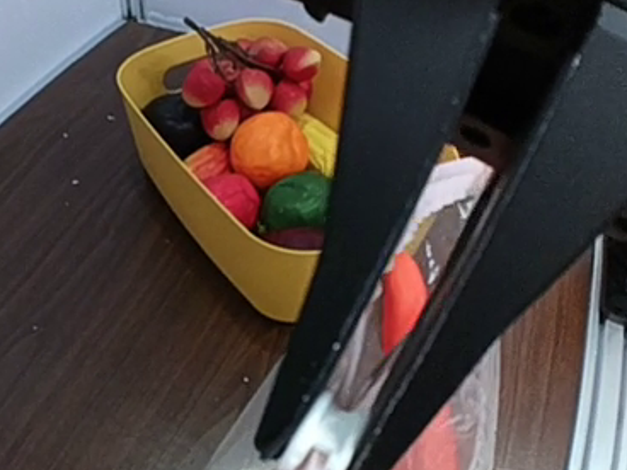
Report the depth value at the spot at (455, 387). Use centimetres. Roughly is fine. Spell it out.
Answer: eight centimetres
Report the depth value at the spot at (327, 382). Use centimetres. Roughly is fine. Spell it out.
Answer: eight centimetres
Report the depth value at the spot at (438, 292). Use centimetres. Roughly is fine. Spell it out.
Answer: eight centimetres
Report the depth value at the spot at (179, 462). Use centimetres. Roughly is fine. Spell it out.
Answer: thirty-nine centimetres
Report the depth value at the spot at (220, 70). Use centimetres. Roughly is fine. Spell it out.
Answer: fifty-three centimetres
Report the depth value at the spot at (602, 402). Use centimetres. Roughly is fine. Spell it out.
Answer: forty-six centimetres
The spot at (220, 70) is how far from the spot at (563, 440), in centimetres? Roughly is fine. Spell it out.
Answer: forty-six centimetres
